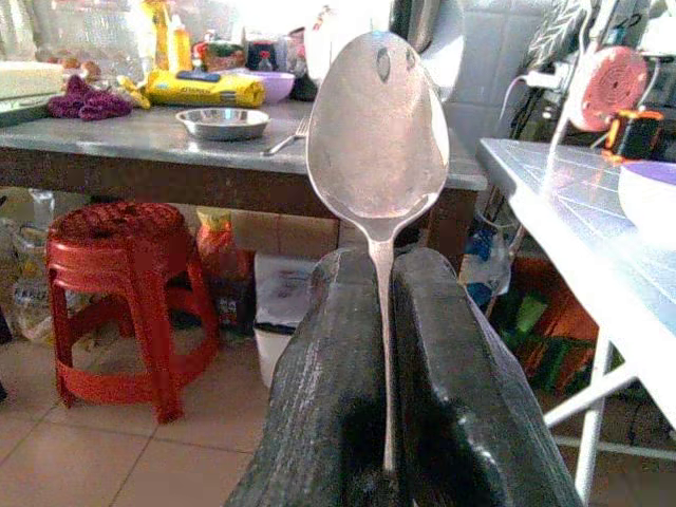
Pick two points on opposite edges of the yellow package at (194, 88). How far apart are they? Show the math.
Physical size ≈ 25.6 cm
Endpoints: (146, 86), (264, 92)
Size in the image = √((264 - 146)² + (92 - 86)²) = 118 px
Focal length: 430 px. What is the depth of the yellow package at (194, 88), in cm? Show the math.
Depth = focal length · physical size / size in the image = 430 · 25.6 / 118 = 93.3 cm
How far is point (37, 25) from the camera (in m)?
1.244
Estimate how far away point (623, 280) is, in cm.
35.8
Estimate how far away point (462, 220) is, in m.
0.667
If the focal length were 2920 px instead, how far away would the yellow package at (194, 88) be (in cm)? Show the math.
Depth = focal length · physical size / size in the image = 2920 · 25.6 / 118 = 633.5 cm
